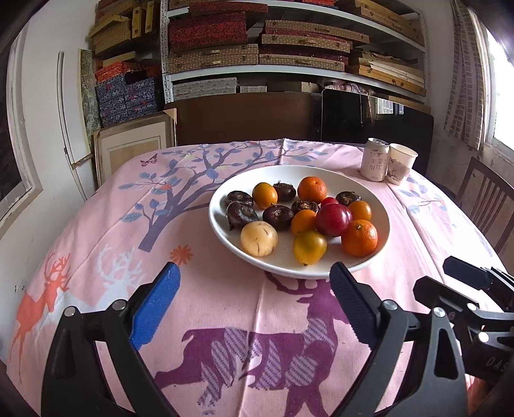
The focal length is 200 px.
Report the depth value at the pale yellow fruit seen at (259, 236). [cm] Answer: 20.6 cm from the camera.
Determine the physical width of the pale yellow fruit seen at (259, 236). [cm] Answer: About 4.0 cm, judging by the image.
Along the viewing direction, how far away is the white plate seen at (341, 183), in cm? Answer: I'd say 33.1 cm.
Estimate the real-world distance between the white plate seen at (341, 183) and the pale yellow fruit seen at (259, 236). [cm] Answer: Approximately 21.2 cm.
